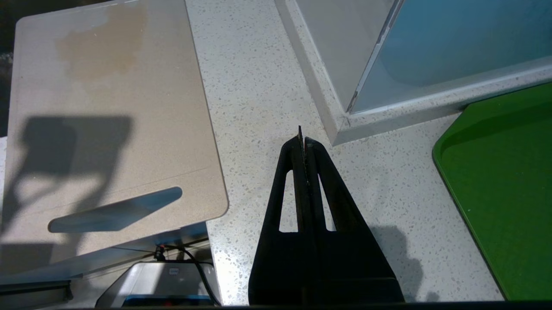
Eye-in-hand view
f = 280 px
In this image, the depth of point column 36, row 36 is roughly 367 millimetres.
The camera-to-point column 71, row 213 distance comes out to 301 millimetres.
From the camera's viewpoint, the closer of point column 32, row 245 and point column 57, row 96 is point column 32, row 245.
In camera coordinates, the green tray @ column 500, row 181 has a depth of 317 millimetres.
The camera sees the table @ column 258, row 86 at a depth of 356 millimetres.
